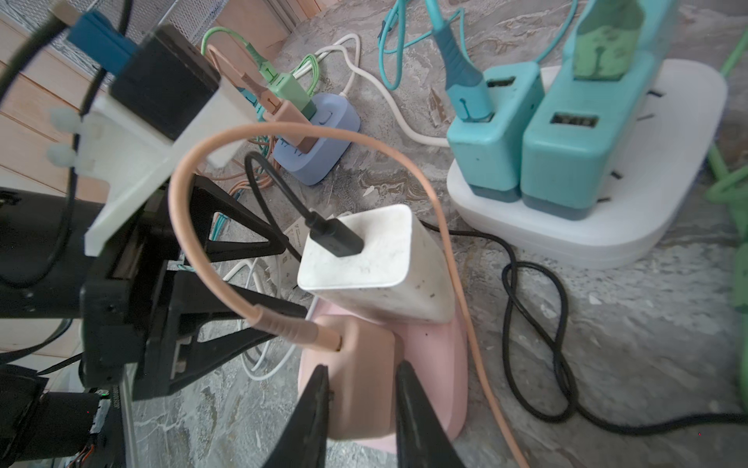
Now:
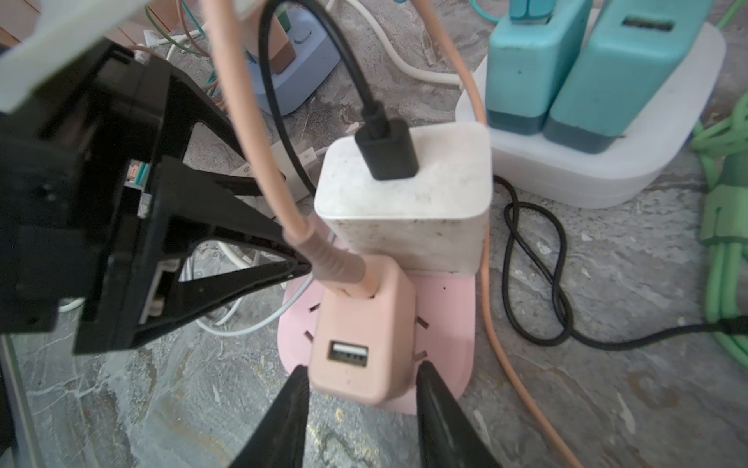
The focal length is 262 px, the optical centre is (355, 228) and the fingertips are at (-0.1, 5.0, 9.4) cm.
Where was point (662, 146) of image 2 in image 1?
[651, 210]
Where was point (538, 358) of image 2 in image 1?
[544, 436]
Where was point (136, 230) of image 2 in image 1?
[163, 322]
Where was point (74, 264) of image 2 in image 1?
[129, 344]
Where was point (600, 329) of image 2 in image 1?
[614, 409]
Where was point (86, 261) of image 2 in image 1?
[136, 341]
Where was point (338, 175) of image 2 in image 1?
[314, 253]
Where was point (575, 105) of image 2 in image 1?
[535, 184]
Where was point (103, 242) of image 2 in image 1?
[145, 329]
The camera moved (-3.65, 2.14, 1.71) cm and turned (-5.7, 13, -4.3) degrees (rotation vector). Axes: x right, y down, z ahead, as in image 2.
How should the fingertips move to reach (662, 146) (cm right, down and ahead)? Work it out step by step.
Match in image 1: (651, 210)
Lens distortion: small
Without the rotation = (651, 210) rotated by (5.7, -13, 4.3) degrees = (544, 206)
Shift in x = 544 - 662 = -118 px
Pixels from centre = 544 - 355 = 189 px
Depth = (focal length * move right - pixels from centre * move ahead) / shift = (262 * (-3.65) - 189 * 1.71) / (-118) = (-956.3 - 323.19) / (-118) = -1279.49 / (-118) = 10.8 cm
Right of the camera: about 12.7 cm
Down from the camera: about -3.2 cm
From the fingertips = (right, down, depth) - fingertips = (12.7, -3.2, 10.8) - (-0.1, 5.0, 9.4) = (12.8, -8.2, 1.4) cm
Between the fingers? no
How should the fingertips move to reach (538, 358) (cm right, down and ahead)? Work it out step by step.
Match in image 1: (544, 436)
Lens distortion: small
Without the rotation = (544, 436) rotated by (5.7, -13, 4.3) degrees = (445, 386)
Shift in x = 445 - 538 = -93 px
Pixels from centre = 445 - 355 = 90 px
Depth = (focal length * move right - pixels from centre * move ahead) / shift = (262 * (-3.65) - 90 * 1.71) / (-93) = (-956.3 - 153.9) / (-93) = -1110.2 / (-93) = 11.9 cm
Right of the camera: about 8.4 cm
Down from the camera: about 5.6 cm
From the fingertips = (right, down, depth) - fingertips = (8.4, 5.6, 11.9) - (-0.1, 5.0, 9.4) = (8.5, 0.6, 2.5) cm
Between the fingers? no
